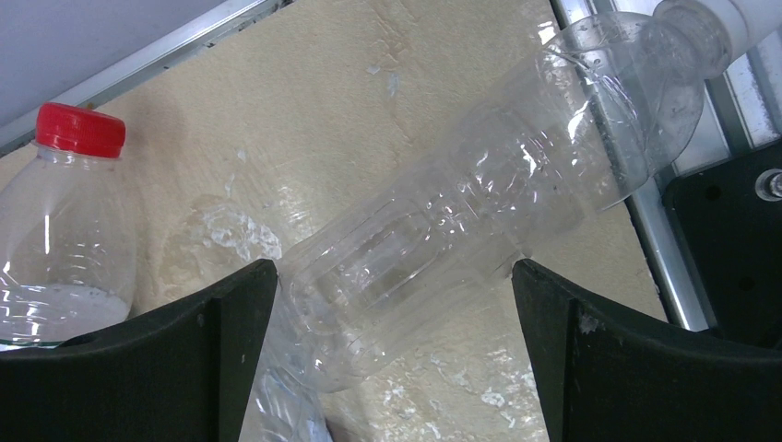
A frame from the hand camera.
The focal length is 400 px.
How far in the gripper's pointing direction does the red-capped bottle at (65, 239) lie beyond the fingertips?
27 millimeters
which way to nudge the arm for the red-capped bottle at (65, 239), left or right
Left
